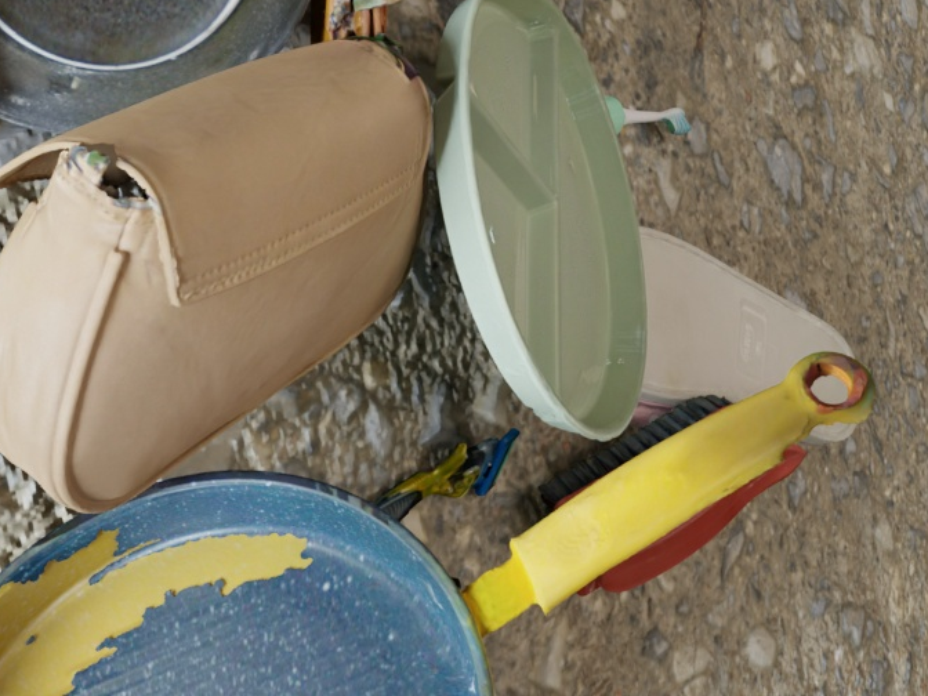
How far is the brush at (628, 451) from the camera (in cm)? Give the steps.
Edges: (580, 590), (792, 472)
True span parallel to the image plane ~ 13.2 cm
Span in the image = sqrt((792 - 580)**2 + (590 - 472)**2) = 243 px
Focal length ~ 1270 px
Depth = focal length * true span / span in the image = 1270 * 13.2 / 243 = 69.0 cm
